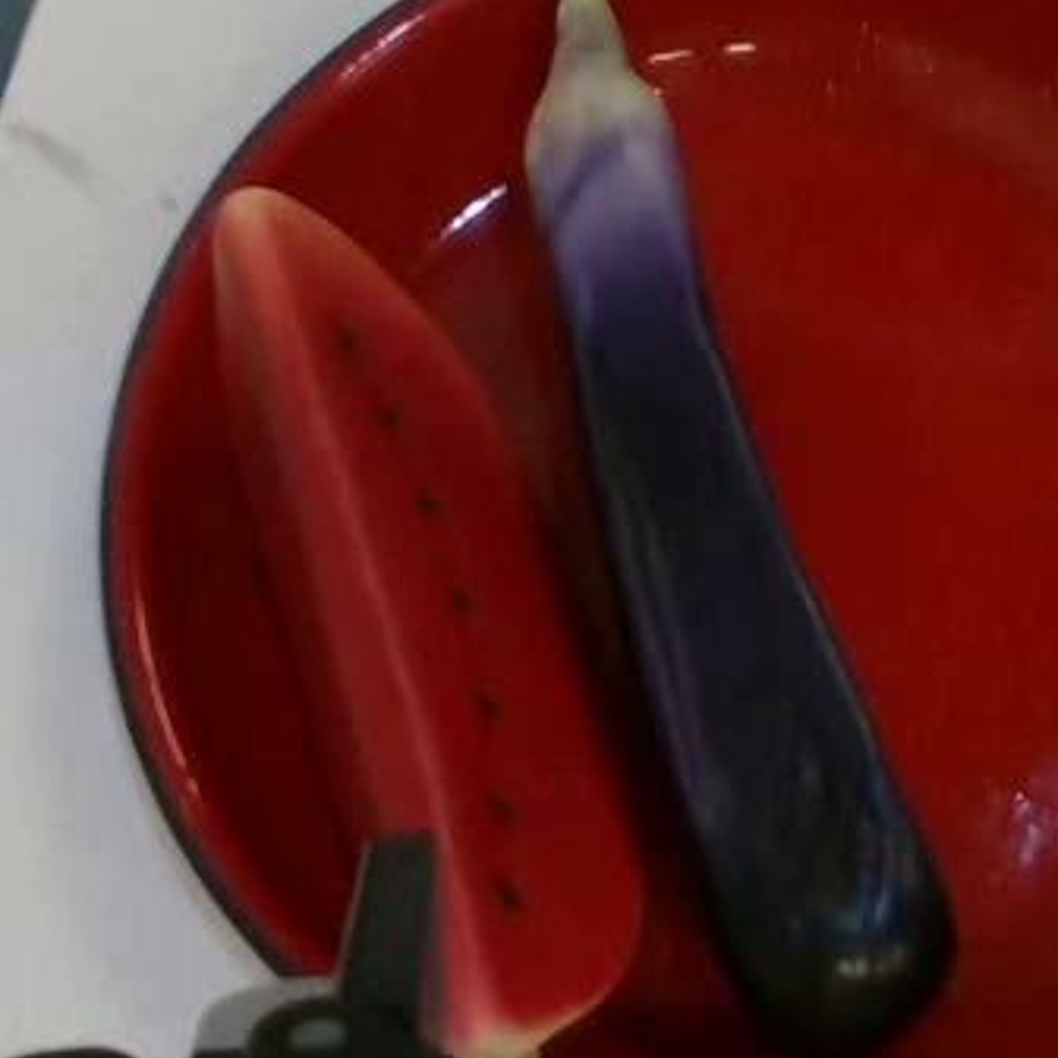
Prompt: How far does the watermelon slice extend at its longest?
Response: That's around 14.9 cm.

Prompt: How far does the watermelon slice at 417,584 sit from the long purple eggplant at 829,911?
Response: My estimate is 8.6 cm.

